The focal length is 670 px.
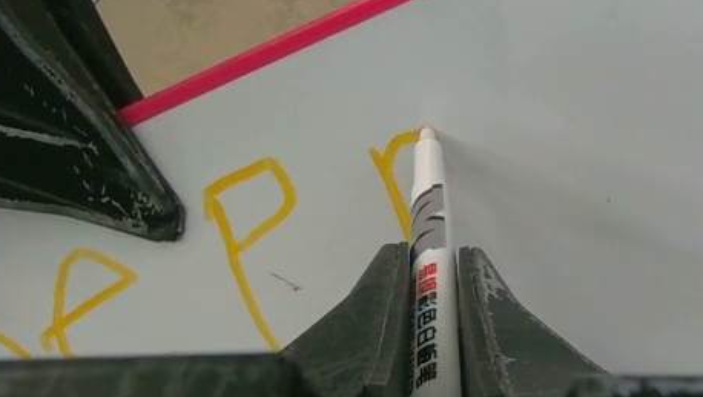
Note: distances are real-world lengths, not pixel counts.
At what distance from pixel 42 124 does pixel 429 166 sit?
10.3cm

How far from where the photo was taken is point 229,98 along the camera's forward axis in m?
0.194

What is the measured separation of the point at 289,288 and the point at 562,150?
9.4cm

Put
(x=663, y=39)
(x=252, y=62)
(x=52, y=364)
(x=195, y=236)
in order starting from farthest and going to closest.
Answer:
(x=195, y=236)
(x=252, y=62)
(x=663, y=39)
(x=52, y=364)

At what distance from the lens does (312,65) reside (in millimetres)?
186

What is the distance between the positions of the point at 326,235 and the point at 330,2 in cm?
35.1

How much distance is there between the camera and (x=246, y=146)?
198 millimetres

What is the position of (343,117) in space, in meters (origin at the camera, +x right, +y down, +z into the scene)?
(-0.002, -0.023, 0.191)

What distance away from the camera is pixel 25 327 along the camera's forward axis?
23.3 centimetres

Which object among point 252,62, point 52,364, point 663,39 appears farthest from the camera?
point 252,62

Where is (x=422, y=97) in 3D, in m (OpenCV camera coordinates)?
(0.020, -0.028, 0.184)

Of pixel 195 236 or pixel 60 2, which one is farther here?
pixel 195 236

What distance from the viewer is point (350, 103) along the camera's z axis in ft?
0.619

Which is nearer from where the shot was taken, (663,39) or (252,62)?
(663,39)

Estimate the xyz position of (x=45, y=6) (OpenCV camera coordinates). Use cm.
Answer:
(-7.8, -5.0, 18.0)

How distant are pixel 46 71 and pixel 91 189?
0.037m

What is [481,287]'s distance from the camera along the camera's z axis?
0.110 meters

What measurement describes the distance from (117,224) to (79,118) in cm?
3.4

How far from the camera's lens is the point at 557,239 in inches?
7.70

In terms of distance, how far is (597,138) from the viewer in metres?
0.181

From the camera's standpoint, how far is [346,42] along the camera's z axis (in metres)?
0.182

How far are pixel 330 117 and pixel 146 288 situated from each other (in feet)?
0.272
